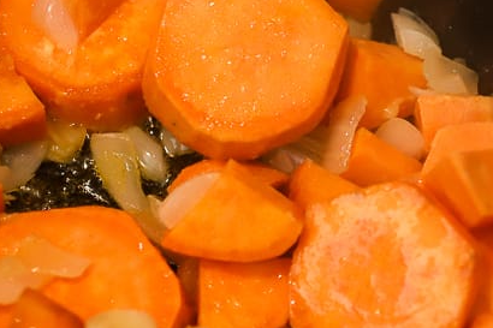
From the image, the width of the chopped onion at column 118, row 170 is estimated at 1.1 centimetres.
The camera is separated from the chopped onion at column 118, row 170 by 36.2 centimetres.
